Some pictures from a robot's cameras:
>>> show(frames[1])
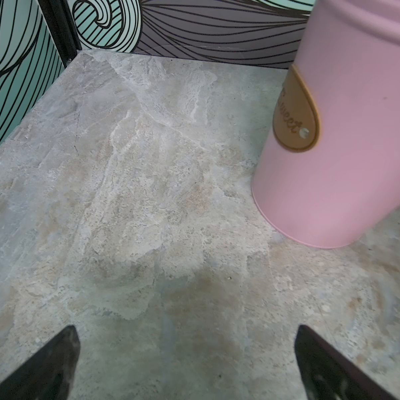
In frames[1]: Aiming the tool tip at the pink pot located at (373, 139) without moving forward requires 8.7 cm right and 6.6 cm up.
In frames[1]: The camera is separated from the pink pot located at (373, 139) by 10.4 cm.
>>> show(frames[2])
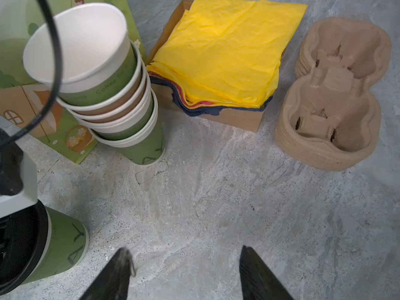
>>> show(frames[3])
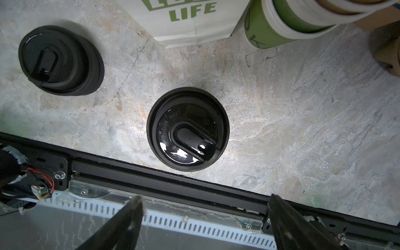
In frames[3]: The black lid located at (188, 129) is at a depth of 13.8 cm.
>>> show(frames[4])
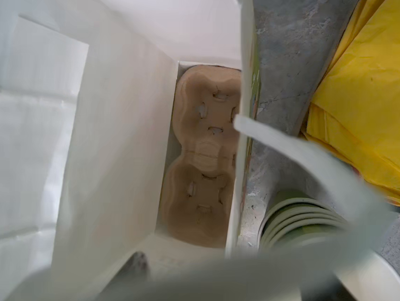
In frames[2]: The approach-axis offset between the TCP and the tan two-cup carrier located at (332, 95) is 21.1 cm.
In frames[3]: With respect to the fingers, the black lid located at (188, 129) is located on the left.
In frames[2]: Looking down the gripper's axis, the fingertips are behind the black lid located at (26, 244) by 7.1 cm.
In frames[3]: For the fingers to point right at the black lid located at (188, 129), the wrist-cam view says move up.
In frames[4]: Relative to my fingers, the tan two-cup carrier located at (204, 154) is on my left.
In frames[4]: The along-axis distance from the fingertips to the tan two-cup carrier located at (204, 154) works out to 19.6 cm.
